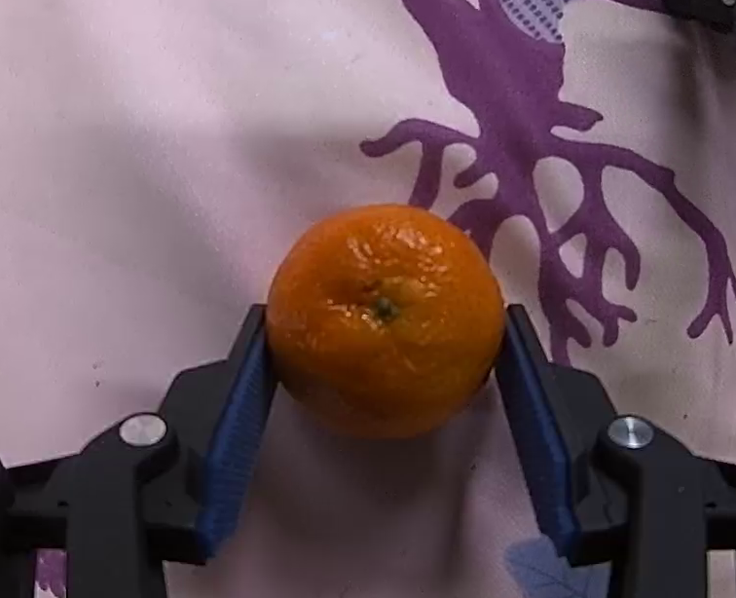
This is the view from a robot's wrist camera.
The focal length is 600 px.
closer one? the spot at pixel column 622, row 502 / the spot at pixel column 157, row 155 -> the spot at pixel column 622, row 502
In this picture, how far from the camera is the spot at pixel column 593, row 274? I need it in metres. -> 0.142 m
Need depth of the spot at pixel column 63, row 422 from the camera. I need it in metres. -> 0.128 m
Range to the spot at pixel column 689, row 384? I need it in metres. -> 0.143 m
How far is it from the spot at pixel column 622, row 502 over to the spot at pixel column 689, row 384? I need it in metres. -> 0.085 m
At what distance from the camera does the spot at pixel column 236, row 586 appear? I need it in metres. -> 0.129 m
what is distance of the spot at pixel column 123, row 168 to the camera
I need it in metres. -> 0.133 m
